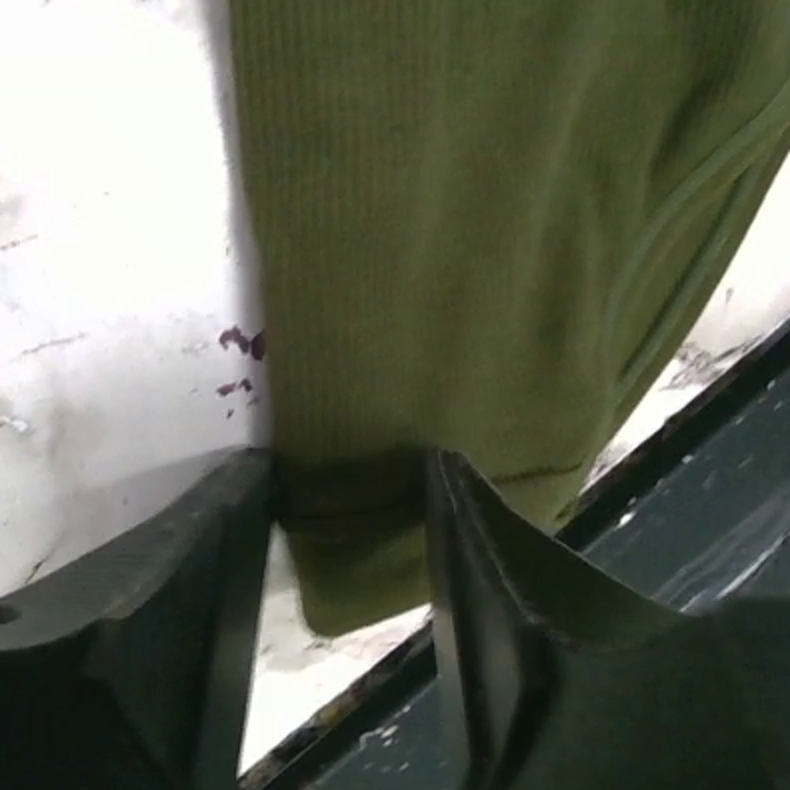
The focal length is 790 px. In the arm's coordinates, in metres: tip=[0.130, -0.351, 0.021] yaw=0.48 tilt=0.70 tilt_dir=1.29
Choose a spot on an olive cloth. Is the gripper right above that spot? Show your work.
Olive cloth: at (527, 99)
Going straight down, the gripper lands at: (339, 463)
Offset right in the picture ~ 0.036 m
Offset up in the picture ~ 0.066 m
Picture right, in the arm's axes = (cos(yaw), sin(yaw)) = (cos(0.48), sin(0.48)) = (0.887, 0.462)
Picture up, in the arm's axes = (-sin(yaw), cos(yaw)) = (-0.462, 0.887)
Move = offset right * picture right + offset up * picture up = 0.036 * (0.887, 0.462) + 0.066 * (-0.462, 0.887) = (0.001, 0.075) m
Target = tip + move = (0.130, -0.351) + (0.001, 0.075) = (0.131, -0.276) m
Length of the move = sqrt(0.001**2 + 0.075**2) = 0.075 m
Lined up (within 0.02 m)? 0.075 >= 0.02, so no
